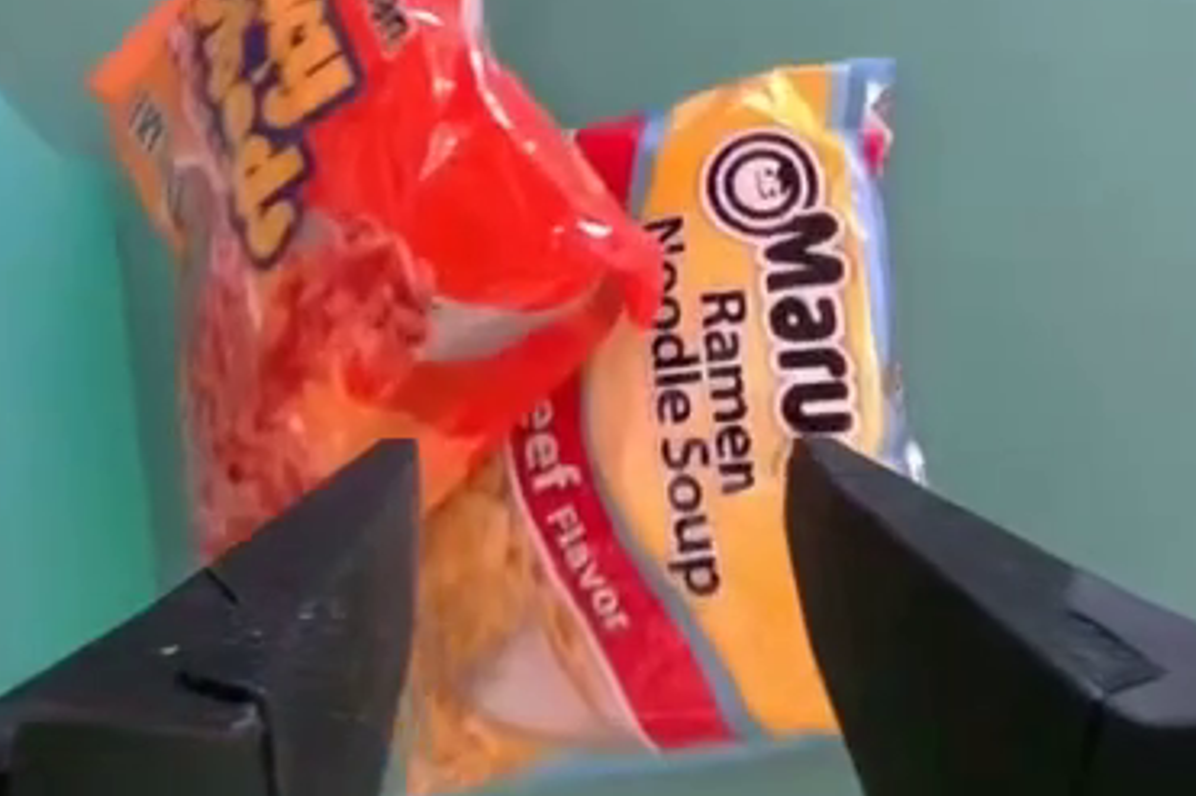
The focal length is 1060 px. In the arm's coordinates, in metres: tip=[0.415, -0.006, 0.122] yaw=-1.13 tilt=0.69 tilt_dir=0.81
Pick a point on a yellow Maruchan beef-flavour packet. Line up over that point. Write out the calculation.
Yellow Maruchan beef-flavour packet: pixel (746, 388)
Spot straight below the gripper: (722, 551)
Gap right in the image ~ 0.006 m
Gap up in the image ~ 0.028 m
Image right, in the arm's axes = (cos(yaw), sin(yaw)) = (cos(-1.13), sin(-1.13)) = (0.427, -0.904)
Image up, in the arm's axes = (-sin(yaw), cos(yaw)) = (0.904, 0.427)
Move = gap right * image right + gap up * image up = 0.006 * (0.427, -0.904) + 0.028 * (0.904, 0.427) = (0.028, 0.007) m
Target = tip + move = (0.415, -0.006) + (0.028, 0.007) = (0.443, 0.001) m
Length of the move = sqrt(0.028**2 + 0.007**2) = 0.029 m
Lined up to begin with (within 0.02 m)? 0.029 >= 0.02, so no
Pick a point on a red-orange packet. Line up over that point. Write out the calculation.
Red-orange packet: pixel (362, 162)
Spot straight below the gripper: (722, 551)
Gap right in the image ~ -0.054 m
Gap up in the image ~ 0.064 m
Image right, in the arm's axes = (cos(yaw), sin(yaw)) = (cos(-1.13), sin(-1.13)) = (0.427, -0.904)
Image up, in the arm's axes = (-sin(yaw), cos(yaw)) = (0.904, 0.427)
Move = gap right * image right + gap up * image up = -0.054 * (0.427, -0.904) + 0.064 * (0.904, 0.427) = (0.035, 0.076) m
Target = tip + move = (0.415, -0.006) + (0.035, 0.076) = (0.450, 0.070) m
Length of the move = sqrt(0.035**2 + 0.076**2) = 0.084 m
Lined up to begin with (within 0.02 m)? 0.084 >= 0.02, so no
